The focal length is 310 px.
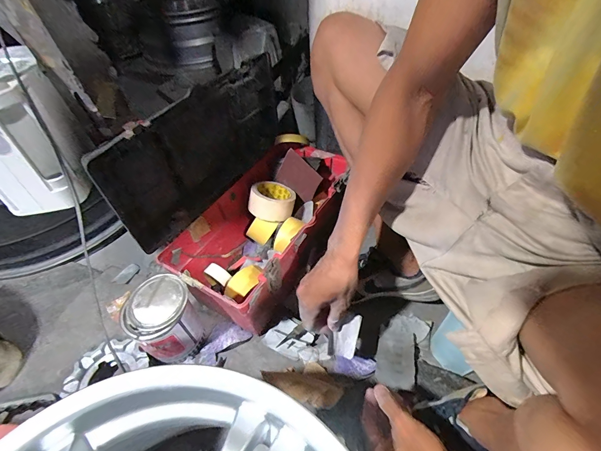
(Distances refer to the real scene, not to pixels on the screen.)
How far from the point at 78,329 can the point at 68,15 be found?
0.54 m

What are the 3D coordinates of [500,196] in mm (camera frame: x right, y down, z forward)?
(203, -29, 313)

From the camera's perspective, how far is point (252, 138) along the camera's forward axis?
68.7 cm

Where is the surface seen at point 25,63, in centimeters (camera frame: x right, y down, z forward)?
(-35.1, -20.7, 39.4)

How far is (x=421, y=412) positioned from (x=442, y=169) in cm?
33.5

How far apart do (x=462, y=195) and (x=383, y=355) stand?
31.9 cm

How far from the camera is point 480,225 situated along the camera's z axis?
1.162 feet

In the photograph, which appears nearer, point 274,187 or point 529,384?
point 529,384

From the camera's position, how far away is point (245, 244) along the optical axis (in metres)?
0.72

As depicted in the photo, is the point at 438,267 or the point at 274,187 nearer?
the point at 438,267

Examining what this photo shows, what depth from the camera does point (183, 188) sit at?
0.57 metres

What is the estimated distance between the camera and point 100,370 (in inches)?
20.85

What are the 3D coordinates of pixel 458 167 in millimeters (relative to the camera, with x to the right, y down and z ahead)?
(204, -75, 399)

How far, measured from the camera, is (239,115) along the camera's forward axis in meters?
0.63

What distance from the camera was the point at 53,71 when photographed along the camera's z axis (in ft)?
1.26

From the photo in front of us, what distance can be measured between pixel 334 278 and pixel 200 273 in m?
0.32

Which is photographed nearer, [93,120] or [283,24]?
[93,120]

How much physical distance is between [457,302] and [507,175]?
0.593 ft

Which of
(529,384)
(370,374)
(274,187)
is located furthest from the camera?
(274,187)

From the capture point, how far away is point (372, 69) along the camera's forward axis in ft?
1.42

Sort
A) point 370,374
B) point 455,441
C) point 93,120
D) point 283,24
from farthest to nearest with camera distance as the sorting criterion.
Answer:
1. point 283,24
2. point 370,374
3. point 93,120
4. point 455,441

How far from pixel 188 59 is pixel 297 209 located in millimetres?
689

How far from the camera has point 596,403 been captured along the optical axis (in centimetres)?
12.3
